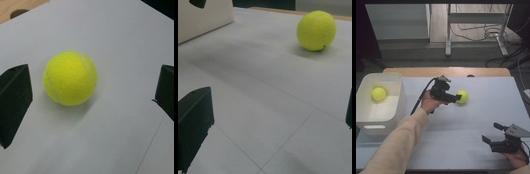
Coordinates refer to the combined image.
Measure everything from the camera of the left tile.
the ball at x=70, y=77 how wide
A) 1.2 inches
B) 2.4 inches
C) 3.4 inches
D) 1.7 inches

B)

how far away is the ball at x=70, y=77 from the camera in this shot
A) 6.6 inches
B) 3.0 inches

A)

